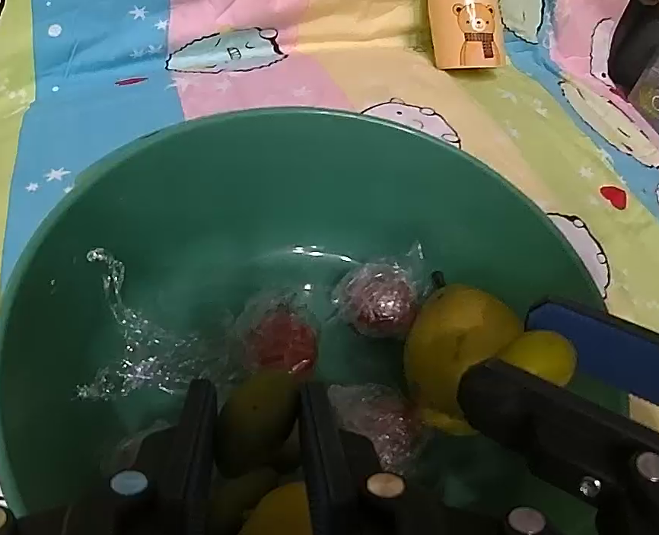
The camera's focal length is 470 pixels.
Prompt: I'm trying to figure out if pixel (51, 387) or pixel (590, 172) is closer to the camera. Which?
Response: pixel (51, 387)

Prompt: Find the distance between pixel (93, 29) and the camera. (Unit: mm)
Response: 316

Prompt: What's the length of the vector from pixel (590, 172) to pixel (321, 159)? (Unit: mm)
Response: 275

